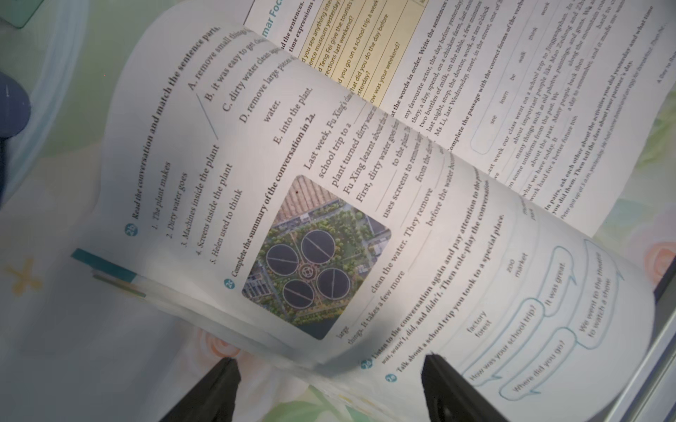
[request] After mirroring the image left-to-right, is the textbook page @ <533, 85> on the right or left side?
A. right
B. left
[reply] B
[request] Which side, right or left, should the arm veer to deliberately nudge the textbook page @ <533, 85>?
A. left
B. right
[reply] B
